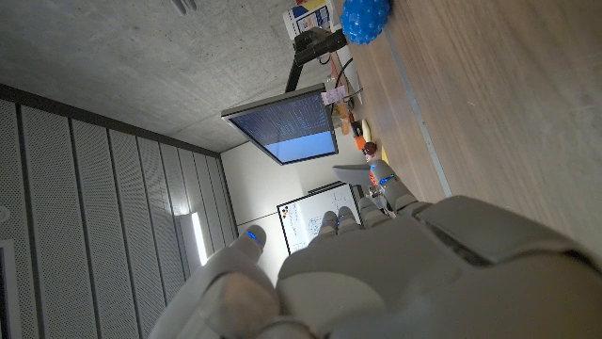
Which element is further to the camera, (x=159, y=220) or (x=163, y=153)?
(x=163, y=153)

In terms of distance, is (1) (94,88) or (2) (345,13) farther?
(1) (94,88)

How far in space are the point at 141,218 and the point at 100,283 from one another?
1.438ft

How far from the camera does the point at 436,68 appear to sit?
0.21 metres

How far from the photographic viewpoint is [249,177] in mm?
2604

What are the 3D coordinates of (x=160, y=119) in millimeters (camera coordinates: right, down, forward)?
(-1147, -453, 1688)

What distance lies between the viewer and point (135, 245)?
1.41 meters

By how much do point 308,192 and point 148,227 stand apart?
58.76 inches

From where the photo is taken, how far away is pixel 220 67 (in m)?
1.36

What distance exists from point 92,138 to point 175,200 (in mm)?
681

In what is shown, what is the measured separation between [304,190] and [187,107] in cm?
136.4

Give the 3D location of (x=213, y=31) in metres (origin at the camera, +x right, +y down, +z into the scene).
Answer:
(-0.467, -0.723, 1.106)

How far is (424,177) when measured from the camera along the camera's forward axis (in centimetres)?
32.4

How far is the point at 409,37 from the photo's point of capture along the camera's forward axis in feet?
0.79

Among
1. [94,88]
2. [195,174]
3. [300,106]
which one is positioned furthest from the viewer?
[195,174]

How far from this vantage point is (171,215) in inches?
69.25

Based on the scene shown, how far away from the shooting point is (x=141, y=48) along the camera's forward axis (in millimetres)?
1076

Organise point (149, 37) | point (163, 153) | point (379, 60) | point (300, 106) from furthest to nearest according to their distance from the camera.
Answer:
point (163, 153), point (149, 37), point (300, 106), point (379, 60)

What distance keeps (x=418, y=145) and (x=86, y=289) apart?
163.5 cm

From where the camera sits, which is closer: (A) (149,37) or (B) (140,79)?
(A) (149,37)

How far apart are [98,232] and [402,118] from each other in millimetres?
1672

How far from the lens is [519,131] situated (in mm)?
138

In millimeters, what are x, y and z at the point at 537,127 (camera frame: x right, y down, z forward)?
(141, -29, 125)
